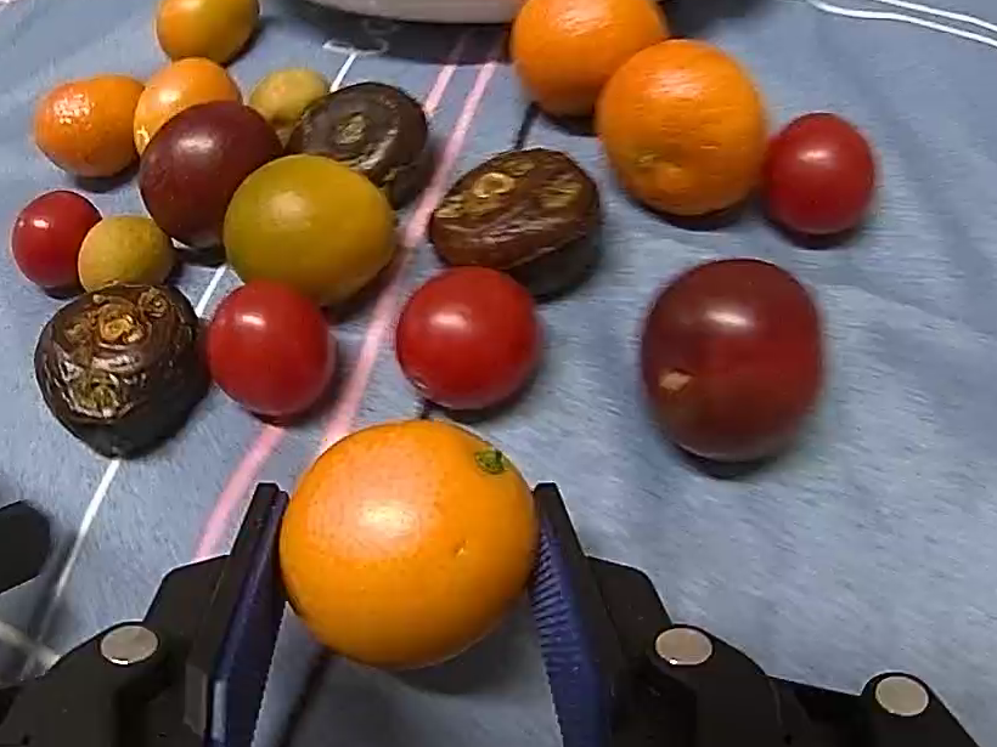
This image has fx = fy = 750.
In reality, the orange near (407, 538) is 3.8cm wide.
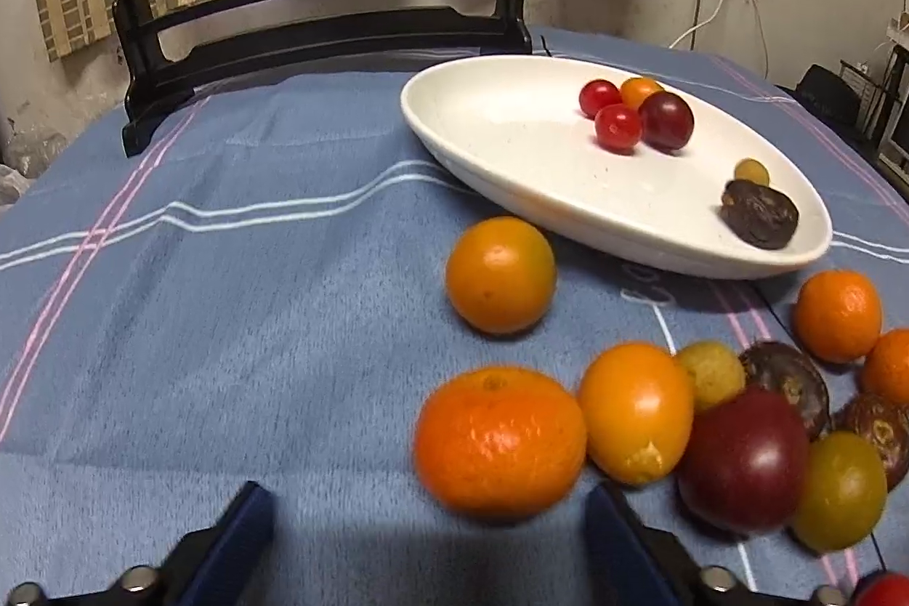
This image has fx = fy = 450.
In reality, the large orange mandarin near (500, 437) is 4.0cm wide.
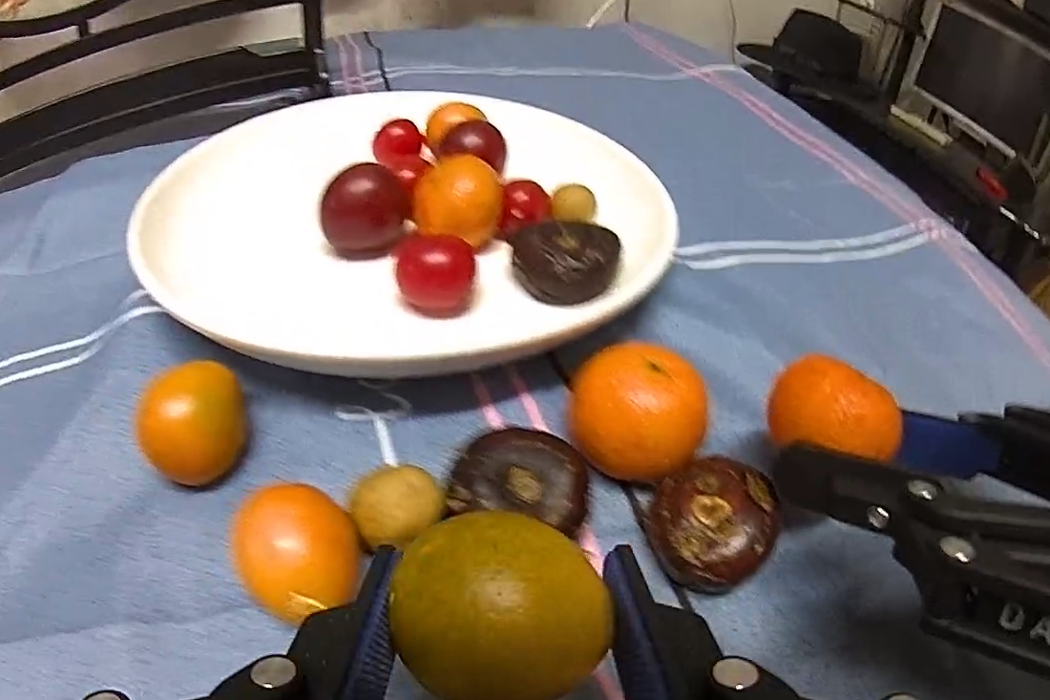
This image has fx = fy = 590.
In reality, the red tomato near (433, 269) is 3.0cm wide.
